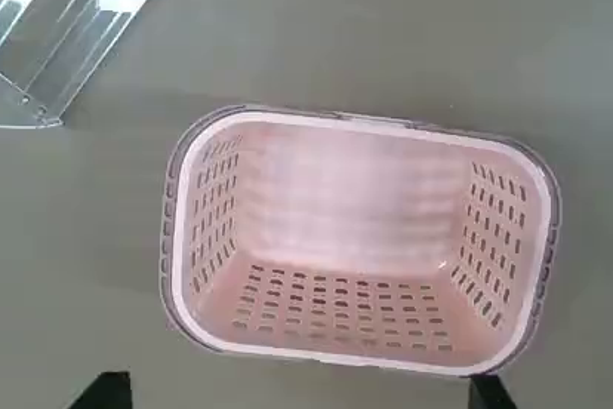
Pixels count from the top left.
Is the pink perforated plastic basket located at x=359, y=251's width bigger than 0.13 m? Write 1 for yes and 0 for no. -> 1
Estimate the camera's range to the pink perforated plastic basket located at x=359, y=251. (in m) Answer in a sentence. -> The range from the camera to the pink perforated plastic basket located at x=359, y=251 is 0.616 m.
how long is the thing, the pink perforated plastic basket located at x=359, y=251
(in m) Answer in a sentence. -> Lengthwise, the pink perforated plastic basket located at x=359, y=251 comes in at around 0.298 m.
